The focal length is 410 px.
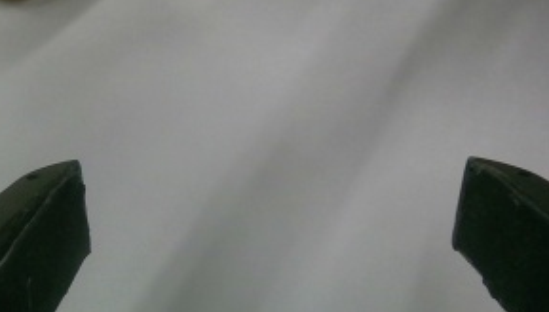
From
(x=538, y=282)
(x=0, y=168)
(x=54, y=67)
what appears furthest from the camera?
(x=54, y=67)

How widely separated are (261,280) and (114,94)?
0.102m

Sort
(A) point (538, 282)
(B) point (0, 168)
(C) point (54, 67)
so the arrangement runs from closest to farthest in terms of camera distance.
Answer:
(A) point (538, 282), (B) point (0, 168), (C) point (54, 67)

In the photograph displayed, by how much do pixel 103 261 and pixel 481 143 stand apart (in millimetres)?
169

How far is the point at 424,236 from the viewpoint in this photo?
0.167 metres

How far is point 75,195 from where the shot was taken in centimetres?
8.4

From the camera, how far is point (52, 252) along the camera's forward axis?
74 mm

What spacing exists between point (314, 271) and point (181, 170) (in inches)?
2.52

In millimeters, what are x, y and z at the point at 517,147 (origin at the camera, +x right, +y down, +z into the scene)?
(109, -4, 199)

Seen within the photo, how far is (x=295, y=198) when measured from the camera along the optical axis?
0.544 ft

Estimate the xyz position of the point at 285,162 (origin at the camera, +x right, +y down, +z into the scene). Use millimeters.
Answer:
(4, 3, 174)

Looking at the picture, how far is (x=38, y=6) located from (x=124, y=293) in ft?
0.503

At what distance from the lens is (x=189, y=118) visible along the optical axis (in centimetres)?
17.7

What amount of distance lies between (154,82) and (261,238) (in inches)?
3.40

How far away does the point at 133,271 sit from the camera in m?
0.140

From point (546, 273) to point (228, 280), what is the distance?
101mm

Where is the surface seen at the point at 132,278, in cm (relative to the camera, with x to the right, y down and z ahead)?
(-5.0, 4.3, 13.9)

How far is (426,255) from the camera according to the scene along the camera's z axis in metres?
0.163

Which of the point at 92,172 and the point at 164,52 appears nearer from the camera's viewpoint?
the point at 92,172

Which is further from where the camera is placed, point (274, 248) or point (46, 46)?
point (46, 46)

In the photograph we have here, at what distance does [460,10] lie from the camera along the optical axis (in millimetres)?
244

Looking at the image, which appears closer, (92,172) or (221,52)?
(92,172)

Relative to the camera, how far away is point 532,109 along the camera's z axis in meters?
0.213
